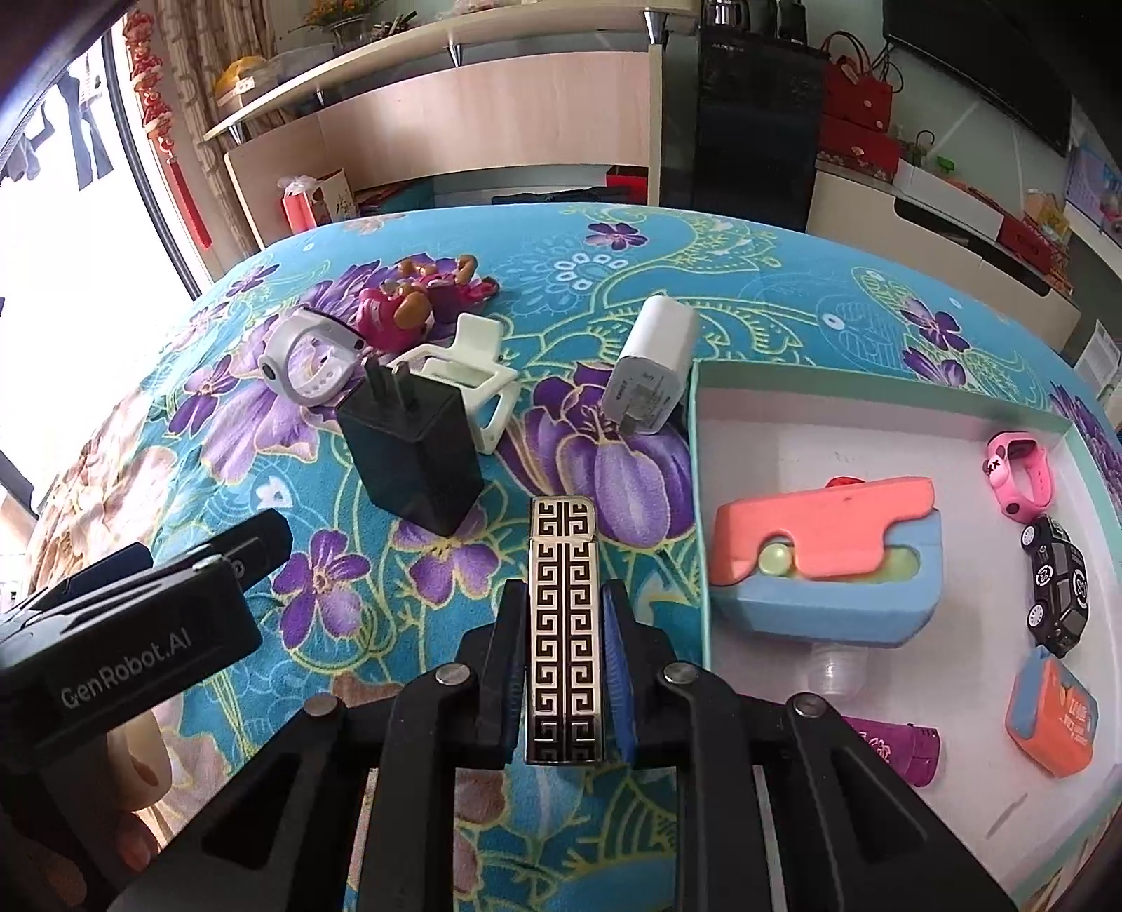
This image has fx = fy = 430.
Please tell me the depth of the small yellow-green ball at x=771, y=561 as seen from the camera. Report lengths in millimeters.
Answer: 110 millimeters.
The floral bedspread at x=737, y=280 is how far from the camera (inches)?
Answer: 9.1 inches.
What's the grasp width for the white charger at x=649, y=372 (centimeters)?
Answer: 2.6 centimeters.
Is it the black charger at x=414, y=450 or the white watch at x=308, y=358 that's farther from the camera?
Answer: The white watch.
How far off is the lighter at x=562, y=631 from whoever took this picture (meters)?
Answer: 0.108 meters.
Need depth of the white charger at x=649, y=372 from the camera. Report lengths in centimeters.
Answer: 15.1 centimeters.
